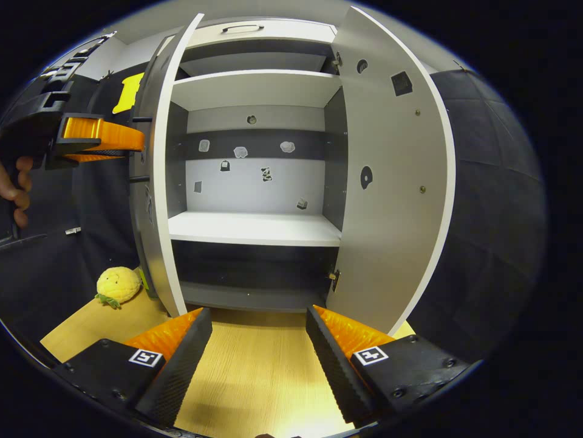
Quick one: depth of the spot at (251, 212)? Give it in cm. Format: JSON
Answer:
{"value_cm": 62.6}
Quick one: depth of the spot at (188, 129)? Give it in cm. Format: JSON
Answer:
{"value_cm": 53.0}
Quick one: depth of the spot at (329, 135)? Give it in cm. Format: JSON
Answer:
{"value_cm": 52.5}
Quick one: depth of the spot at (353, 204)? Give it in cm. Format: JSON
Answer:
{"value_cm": 34.4}
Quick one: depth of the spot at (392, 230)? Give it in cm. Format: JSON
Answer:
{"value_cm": 22.0}
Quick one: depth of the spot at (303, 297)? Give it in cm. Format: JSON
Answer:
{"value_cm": 48.2}
